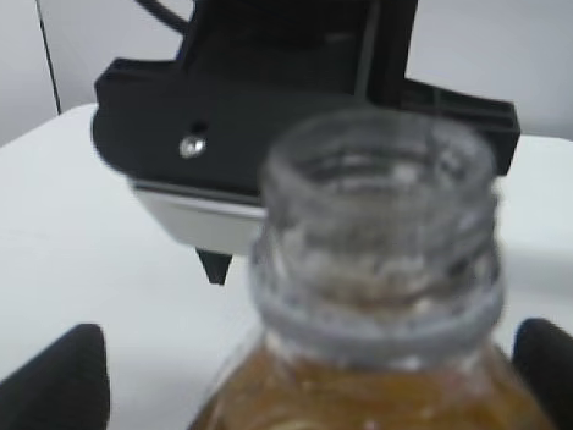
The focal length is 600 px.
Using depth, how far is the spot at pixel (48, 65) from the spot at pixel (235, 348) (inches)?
19.7 in
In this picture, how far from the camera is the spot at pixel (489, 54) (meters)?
0.562 m
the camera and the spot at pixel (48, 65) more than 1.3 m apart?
no
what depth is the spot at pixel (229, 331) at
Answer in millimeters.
349 mm
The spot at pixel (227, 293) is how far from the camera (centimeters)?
38.0 cm
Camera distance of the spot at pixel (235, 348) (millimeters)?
336 mm
